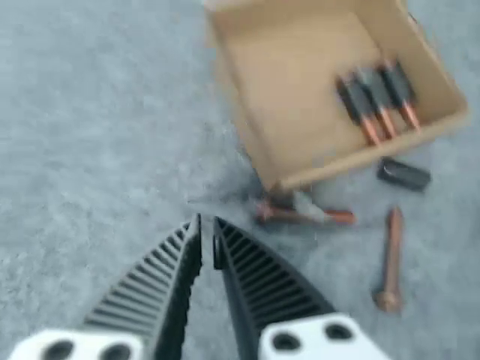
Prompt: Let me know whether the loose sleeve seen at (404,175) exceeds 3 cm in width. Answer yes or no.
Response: no

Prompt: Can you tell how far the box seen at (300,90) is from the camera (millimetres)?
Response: That's 275 mm.

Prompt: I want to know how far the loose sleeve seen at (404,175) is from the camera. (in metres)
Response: It's roughly 0.250 m from the lens.

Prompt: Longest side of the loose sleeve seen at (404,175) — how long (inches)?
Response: Best guess, 1.5 in.

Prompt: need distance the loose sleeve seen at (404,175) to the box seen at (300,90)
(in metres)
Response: Estimated: 0.103 m.

